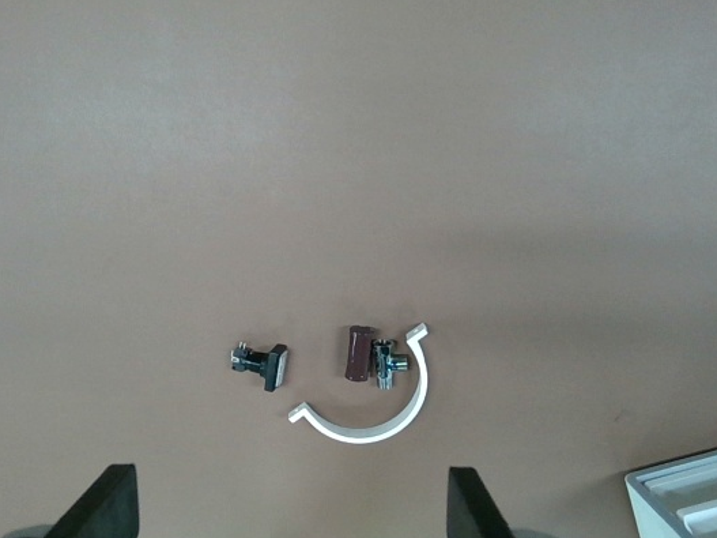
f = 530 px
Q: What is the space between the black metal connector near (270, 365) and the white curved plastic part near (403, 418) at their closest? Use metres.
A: 0.038m
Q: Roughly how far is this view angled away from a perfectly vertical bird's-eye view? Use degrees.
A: 11 deg
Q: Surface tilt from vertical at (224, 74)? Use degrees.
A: 90 deg
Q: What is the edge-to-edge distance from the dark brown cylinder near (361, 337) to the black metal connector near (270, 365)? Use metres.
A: 0.071m
